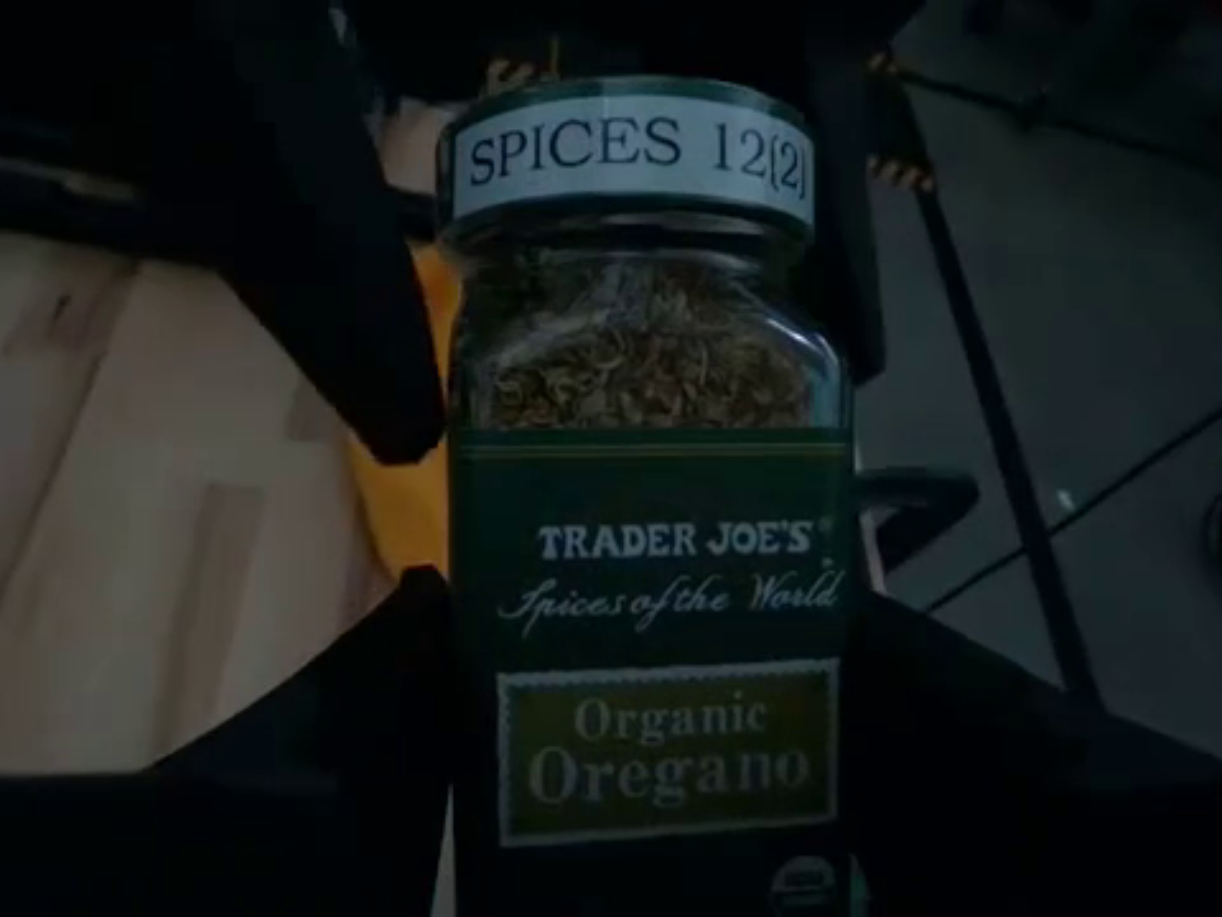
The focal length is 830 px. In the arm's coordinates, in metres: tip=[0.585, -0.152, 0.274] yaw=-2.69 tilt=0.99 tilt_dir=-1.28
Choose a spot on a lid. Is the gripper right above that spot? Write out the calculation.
Lid: pixel (619, 143)
Where the gripper would land: (646, 604)
Offset right in the picture ≈ -0.017 m
Offset up in the picture ≈ 0.026 m
Picture right, in the arm's axes = (cos(yaw), sin(yaw)) = (cos(-2.69), sin(-2.69)) = (-0.900, -0.436)
Picture up, in the arm's axes = (-sin(yaw), cos(yaw)) = (0.436, -0.900)
Move = offset right × picture right + offset up × picture up = -0.017 × (-0.900, -0.436) + 0.026 × (0.436, -0.900) = (0.027, -0.016) m
New position = tip + move = (0.585, -0.152) + (0.027, -0.016) = (0.612, -0.168) m
Length of the move = √(0.027² + (-0.016)²) = 0.031 m
Lined up (within 0.02 m)? 0.031 ≥ 0.02, so no
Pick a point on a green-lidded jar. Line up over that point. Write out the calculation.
Green-lidded jar: pixel (653, 457)
Where the gripper would land: (646, 604)
Offset right in the picture ≈ -0.009 m
Offset up in the picture ≈ 0.001 m
Picture right, in the arm's axes = (cos(yaw), sin(yaw)) = (cos(-2.69), sin(-2.69)) = (-0.900, -0.436)
Picture up, in the arm's axes = (-sin(yaw), cos(yaw)) = (0.436, -0.900)
Move = offset right × picture right + offset up × picture up = -0.009 × (-0.900, -0.436) + 0.001 × (0.436, -0.900) = (0.009, 0.003) m
New position = tip + move = (0.585, -0.152) + (0.009, 0.003) = (0.594, -0.149) m
Length of the move = √(0.009² + 0.003²) = 0.009 m
Lined up to begin with (within 0.02 m)? 0.009 < 0.02, so yes
